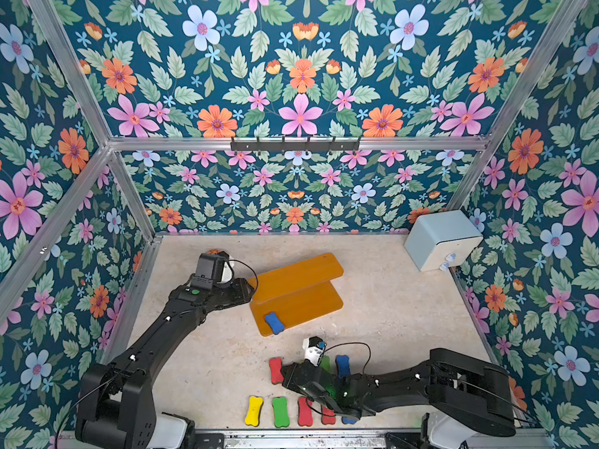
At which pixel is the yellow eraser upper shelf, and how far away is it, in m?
(255, 404), 0.812 m
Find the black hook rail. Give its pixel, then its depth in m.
(258, 146), 0.936 m
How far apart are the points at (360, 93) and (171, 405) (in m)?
1.01
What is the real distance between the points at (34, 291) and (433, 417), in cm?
94.0
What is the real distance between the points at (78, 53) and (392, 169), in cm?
96.7
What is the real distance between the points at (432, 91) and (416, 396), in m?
0.81
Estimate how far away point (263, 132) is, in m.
0.94
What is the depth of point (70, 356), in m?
0.83
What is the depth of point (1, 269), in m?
0.62
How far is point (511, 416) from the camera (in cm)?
44.2
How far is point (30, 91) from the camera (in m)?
0.69
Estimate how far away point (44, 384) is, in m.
0.73
